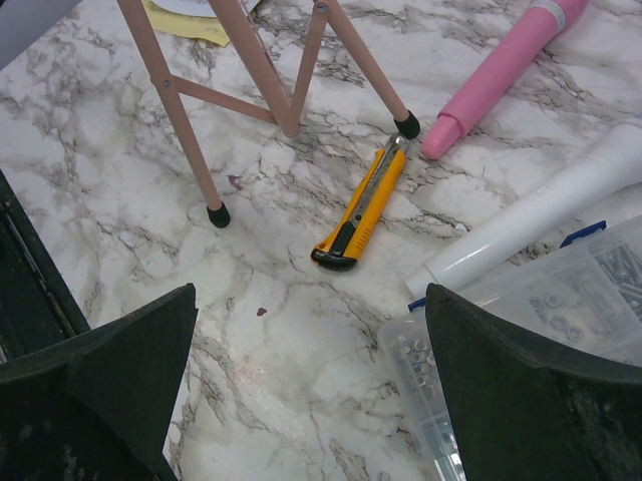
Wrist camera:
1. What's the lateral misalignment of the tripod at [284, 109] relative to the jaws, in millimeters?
Just about 28 millimeters to the left.
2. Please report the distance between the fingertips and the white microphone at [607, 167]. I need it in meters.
Around 0.259 meters, I'd say.
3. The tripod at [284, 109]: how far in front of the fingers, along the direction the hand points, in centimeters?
Approx. 23.5 centimeters.
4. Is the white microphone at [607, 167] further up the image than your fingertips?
Yes.
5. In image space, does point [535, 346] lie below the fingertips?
Yes.
